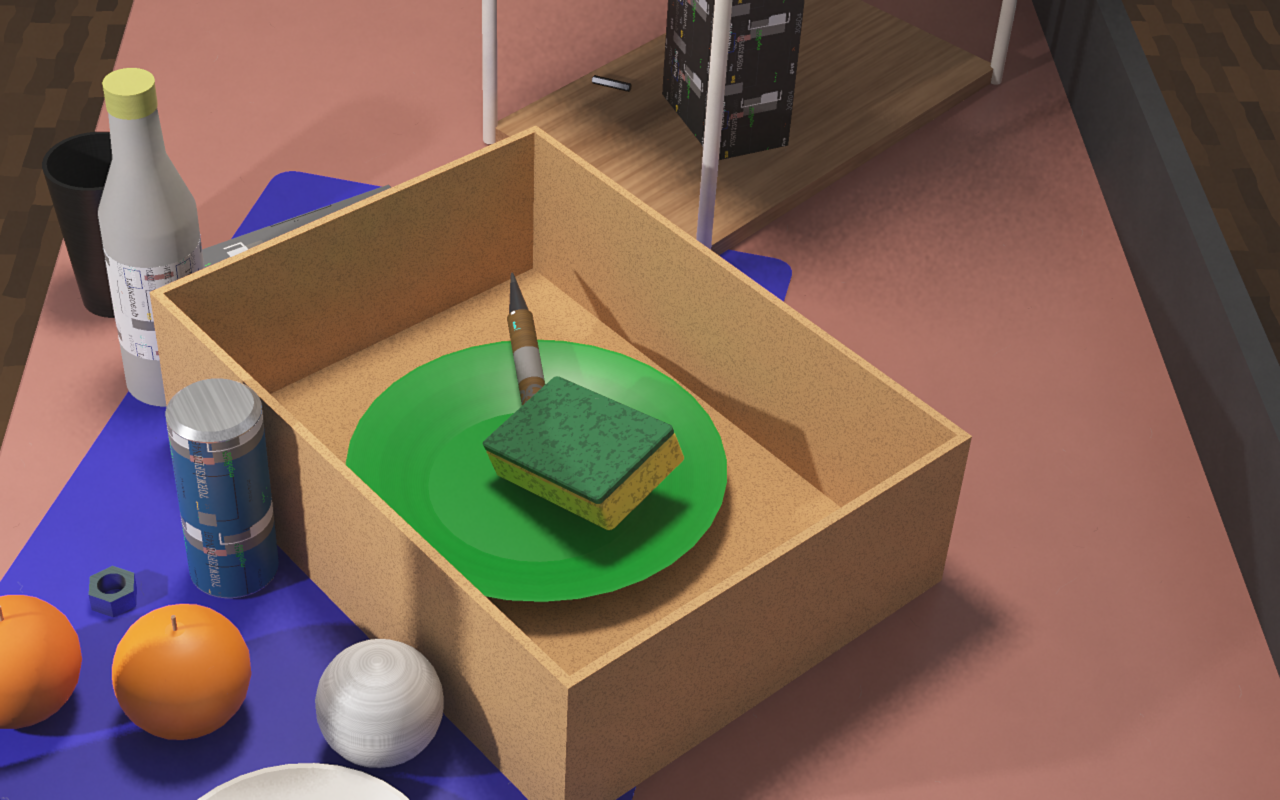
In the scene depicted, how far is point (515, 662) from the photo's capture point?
1.019 metres

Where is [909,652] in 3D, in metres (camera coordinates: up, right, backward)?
(-0.150, 0.160, -1.174)

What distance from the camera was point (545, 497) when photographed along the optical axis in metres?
1.220

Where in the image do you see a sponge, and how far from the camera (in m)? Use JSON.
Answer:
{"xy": [584, 451], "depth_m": 1.202}

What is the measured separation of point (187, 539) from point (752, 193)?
53.8cm

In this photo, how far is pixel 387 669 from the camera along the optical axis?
41.53 inches

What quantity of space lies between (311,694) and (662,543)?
0.229m

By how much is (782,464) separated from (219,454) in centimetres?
37.5

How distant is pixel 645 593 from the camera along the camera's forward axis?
1.194 meters

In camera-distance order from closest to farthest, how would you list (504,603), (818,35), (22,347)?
(504,603), (818,35), (22,347)

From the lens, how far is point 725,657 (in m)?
1.080

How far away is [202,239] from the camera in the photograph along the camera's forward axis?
1.444 m

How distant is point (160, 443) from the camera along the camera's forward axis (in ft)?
4.192

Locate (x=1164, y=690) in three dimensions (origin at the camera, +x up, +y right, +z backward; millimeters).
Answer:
(-170, 307, -1161)

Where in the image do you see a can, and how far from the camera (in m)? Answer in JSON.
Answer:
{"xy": [223, 487], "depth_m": 1.115}

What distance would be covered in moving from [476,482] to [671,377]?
0.168 m

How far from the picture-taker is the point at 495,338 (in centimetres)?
136.7

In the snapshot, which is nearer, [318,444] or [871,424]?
[318,444]

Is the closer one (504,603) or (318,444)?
(318,444)
